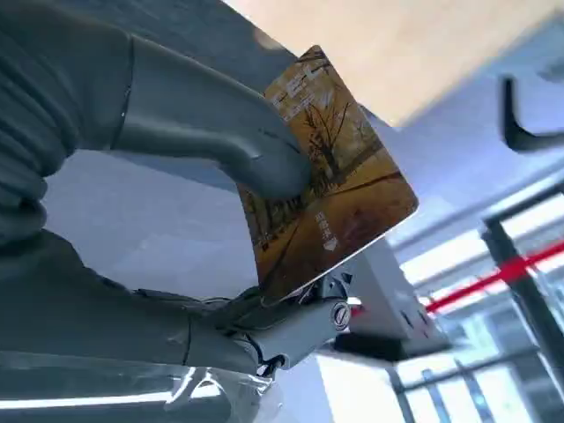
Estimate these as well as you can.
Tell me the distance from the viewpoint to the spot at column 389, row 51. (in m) 0.422 m
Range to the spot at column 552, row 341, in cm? 272.6 cm
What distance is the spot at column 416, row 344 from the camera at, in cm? 95.8 cm
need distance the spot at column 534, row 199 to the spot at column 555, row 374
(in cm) 142.7 cm
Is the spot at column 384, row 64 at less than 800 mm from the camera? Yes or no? yes
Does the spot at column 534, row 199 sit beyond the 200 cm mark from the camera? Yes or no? yes
